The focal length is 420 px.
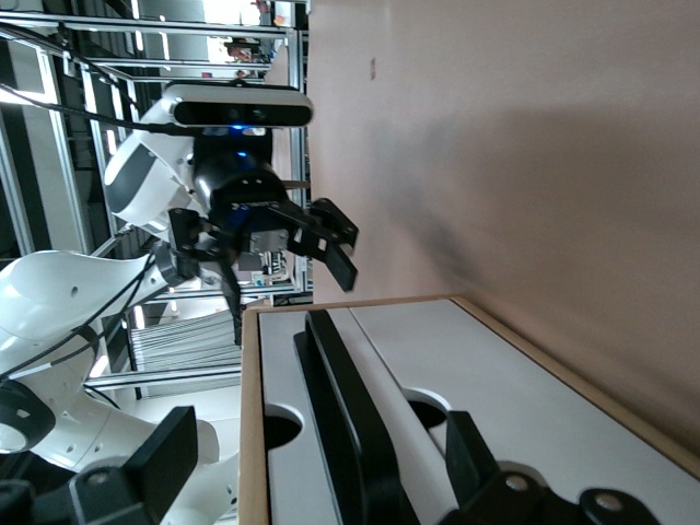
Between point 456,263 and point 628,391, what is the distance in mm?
205

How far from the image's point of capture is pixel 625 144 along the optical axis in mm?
219

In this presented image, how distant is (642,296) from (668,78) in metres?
0.10

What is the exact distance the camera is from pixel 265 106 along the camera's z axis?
0.34m

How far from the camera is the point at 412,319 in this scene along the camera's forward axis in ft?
1.11

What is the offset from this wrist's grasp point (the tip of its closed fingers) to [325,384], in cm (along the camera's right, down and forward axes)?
(-0.4, 0.6, 6.6)

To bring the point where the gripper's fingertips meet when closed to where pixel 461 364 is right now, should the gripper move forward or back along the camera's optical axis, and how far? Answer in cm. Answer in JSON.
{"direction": "forward", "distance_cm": 10.3}

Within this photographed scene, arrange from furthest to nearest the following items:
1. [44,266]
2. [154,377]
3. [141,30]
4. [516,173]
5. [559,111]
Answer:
[141,30] > [154,377] > [44,266] > [516,173] > [559,111]

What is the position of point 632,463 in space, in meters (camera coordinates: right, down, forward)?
(0.121, 0.086, 0.182)

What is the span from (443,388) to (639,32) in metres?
0.21

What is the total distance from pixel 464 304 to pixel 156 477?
30.4 centimetres

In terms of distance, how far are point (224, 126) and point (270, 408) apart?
22.8cm

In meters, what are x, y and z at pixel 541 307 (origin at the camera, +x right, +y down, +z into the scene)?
(0.131, 0.030, 0.293)

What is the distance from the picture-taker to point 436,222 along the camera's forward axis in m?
0.45

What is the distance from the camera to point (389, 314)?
34.8cm

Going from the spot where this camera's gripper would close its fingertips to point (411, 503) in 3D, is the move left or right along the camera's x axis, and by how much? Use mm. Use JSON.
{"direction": "right", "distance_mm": 33}

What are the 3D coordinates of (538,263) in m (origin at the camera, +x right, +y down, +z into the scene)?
(0.129, -0.001, 0.294)

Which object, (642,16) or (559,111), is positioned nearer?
(642,16)

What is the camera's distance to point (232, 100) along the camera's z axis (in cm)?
33.0

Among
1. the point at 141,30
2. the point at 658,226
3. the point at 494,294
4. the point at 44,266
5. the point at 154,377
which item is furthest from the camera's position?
the point at 141,30

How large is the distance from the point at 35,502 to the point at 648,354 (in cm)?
25.5

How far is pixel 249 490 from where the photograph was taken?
16.7 centimetres

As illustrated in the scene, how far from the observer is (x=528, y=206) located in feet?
0.98

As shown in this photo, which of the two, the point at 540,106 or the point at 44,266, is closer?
the point at 540,106

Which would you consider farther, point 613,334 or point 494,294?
point 494,294

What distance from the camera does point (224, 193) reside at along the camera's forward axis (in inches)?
13.56

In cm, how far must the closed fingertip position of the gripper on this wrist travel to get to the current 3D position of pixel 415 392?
8.9
